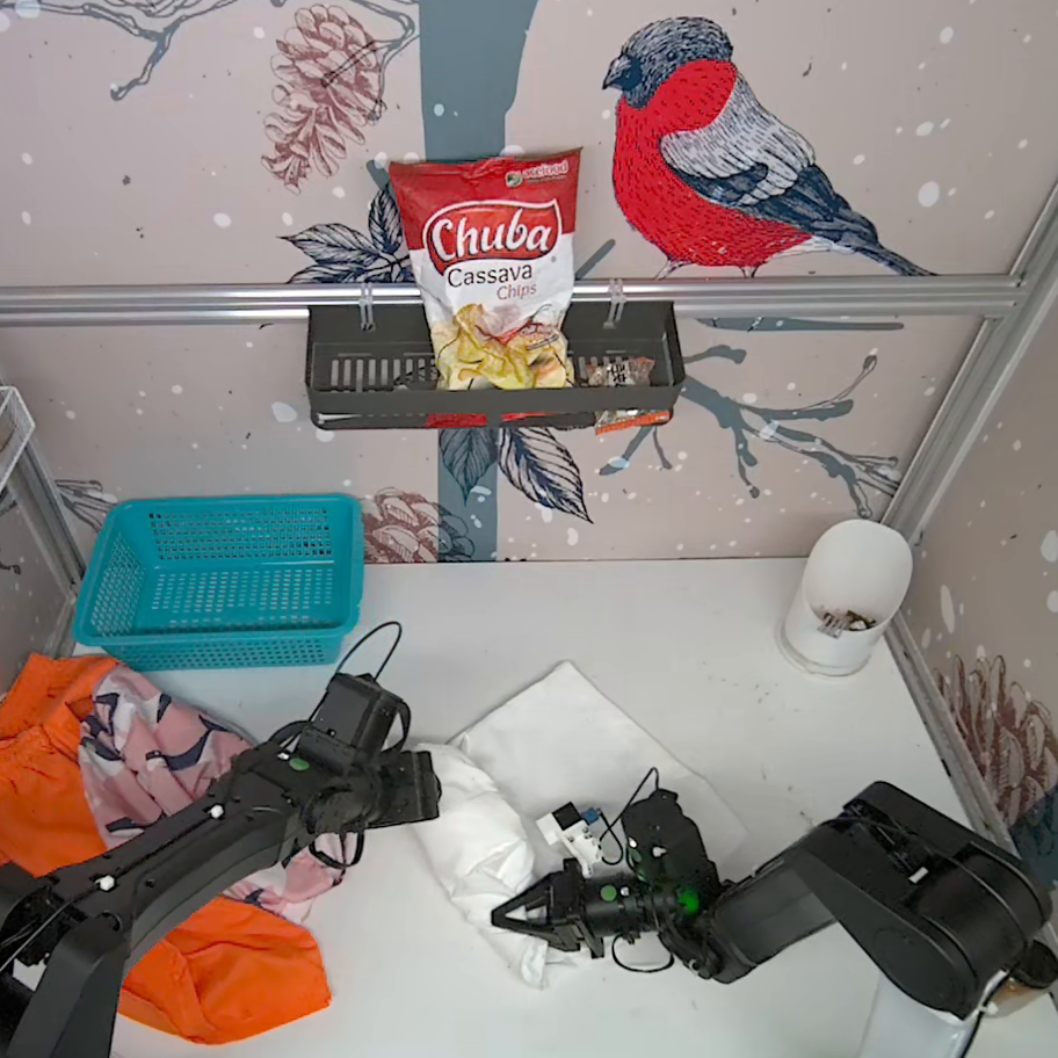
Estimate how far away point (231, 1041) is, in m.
0.821
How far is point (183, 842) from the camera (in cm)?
53.7
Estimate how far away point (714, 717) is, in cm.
107.4
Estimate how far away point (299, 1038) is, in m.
0.834
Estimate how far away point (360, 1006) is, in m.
0.842
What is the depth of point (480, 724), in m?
1.044
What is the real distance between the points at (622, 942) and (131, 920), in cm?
56.1
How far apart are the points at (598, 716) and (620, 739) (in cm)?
4.4
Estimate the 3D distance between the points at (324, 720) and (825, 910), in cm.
39.2
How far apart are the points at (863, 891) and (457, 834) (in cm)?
45.1
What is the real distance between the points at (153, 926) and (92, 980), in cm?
6.5
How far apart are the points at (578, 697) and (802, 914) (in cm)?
49.2
